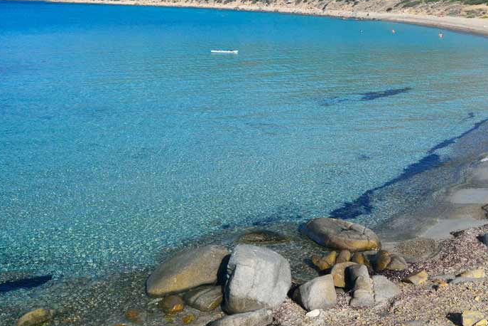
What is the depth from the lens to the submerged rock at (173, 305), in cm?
844.5
